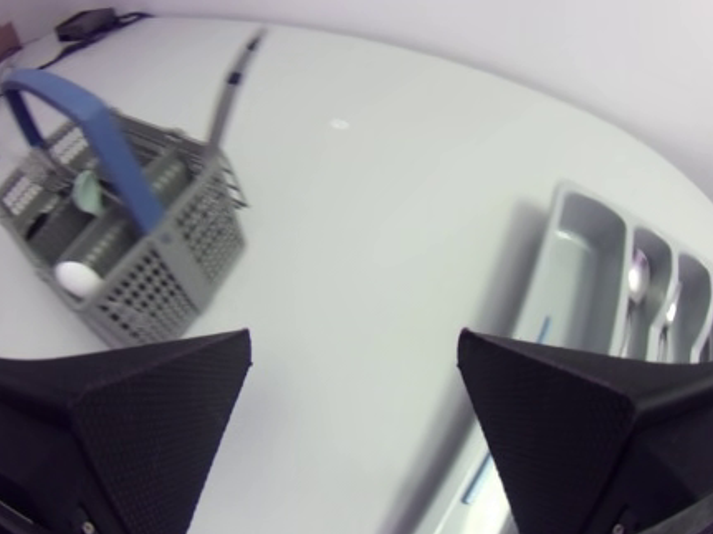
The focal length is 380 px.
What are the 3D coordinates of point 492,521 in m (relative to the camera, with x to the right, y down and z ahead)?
(0.099, 0.191, 0.219)

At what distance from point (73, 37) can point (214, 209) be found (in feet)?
3.45

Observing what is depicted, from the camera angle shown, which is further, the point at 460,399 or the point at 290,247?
the point at 290,247

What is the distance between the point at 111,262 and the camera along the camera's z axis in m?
0.25

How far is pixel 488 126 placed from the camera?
1.507 feet

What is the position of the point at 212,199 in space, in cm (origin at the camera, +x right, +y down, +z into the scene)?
(-10.5, -4.8, 25.8)

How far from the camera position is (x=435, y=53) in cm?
58.0

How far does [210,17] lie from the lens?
2.281 feet

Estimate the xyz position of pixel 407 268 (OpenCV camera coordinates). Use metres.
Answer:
(0.046, 0.002, 0.338)

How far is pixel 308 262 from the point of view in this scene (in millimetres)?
340

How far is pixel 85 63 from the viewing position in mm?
616

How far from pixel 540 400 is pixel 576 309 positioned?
301 millimetres

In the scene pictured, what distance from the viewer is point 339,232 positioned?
35.9cm

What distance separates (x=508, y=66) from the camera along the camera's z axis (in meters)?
0.54

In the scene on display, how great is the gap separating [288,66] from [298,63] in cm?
1.8

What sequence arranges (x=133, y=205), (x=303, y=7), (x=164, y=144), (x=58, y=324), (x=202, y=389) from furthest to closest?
(x=303, y=7) > (x=58, y=324) > (x=164, y=144) > (x=133, y=205) > (x=202, y=389)

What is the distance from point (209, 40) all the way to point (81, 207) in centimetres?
58.2

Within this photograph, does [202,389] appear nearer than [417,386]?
Yes

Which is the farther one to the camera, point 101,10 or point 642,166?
point 101,10

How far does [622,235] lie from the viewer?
0.978 feet

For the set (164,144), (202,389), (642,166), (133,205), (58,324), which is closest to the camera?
(202,389)

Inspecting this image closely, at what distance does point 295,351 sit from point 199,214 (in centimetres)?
13.0

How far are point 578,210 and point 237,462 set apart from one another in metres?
0.38
